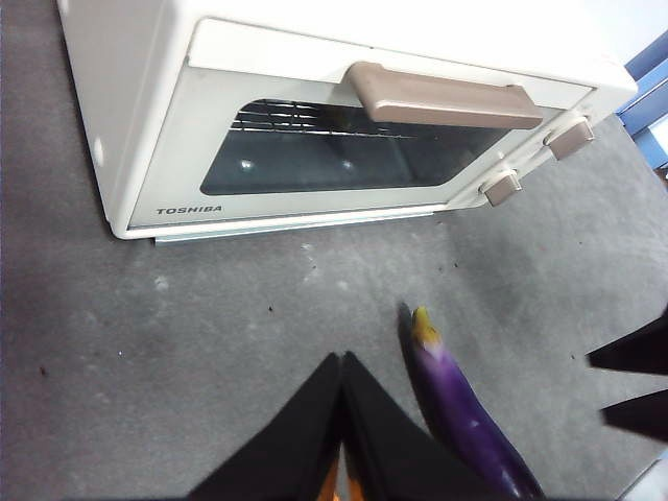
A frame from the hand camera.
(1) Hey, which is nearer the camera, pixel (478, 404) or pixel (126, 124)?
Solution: pixel (126, 124)
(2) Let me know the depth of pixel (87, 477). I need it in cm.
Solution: 25.4 centimetres
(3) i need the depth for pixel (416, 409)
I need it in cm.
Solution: 37.8 centimetres
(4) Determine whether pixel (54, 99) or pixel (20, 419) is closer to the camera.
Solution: pixel (20, 419)
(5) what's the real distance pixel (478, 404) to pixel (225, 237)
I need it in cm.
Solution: 24.5 centimetres
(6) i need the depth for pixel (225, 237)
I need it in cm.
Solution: 36.4 centimetres
